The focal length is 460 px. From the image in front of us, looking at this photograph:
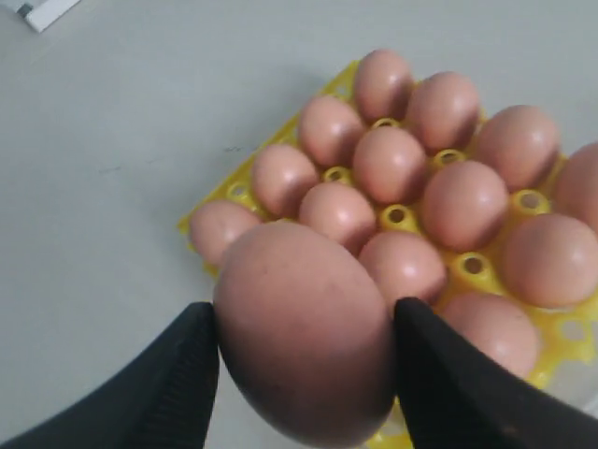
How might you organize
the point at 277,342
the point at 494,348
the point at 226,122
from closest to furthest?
the point at 277,342 < the point at 494,348 < the point at 226,122

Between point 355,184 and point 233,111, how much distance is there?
18.5 centimetres

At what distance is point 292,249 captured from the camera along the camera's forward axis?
0.353ft

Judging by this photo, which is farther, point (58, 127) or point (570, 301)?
point (58, 127)

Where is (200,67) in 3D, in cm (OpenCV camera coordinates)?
(-9.9, -14.1, 47.1)

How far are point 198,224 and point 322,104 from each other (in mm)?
107

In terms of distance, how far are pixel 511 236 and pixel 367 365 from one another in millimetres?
158

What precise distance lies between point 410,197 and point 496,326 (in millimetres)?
94

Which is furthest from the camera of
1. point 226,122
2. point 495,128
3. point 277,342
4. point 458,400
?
point 226,122

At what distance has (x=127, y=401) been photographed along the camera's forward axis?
74 millimetres

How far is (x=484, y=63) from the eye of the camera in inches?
14.46

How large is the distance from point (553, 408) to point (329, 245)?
2.21 inches

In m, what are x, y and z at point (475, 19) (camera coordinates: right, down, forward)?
(0.151, -0.159, 0.396)

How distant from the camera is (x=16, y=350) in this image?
1.165 ft

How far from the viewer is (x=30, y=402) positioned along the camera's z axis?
1.077 ft

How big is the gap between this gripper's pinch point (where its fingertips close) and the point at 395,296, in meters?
0.11

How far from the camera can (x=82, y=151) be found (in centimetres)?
45.6

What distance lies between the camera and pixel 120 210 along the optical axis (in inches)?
15.73

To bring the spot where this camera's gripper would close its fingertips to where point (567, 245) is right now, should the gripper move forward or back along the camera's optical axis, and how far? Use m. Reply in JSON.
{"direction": "forward", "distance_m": 0.084}

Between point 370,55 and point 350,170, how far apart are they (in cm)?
7.9

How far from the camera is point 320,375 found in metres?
0.10

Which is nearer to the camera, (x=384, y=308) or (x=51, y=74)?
(x=384, y=308)

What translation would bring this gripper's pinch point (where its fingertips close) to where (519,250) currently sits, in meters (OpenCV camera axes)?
(0.103, -0.013, 0.099)

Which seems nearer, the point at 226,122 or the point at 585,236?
the point at 585,236

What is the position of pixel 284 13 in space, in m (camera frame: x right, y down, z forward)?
(-0.013, -0.199, 0.478)

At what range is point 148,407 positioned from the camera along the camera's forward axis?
0.238ft

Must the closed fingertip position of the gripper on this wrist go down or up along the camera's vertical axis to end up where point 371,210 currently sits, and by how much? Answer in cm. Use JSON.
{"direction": "up", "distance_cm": 3.1}
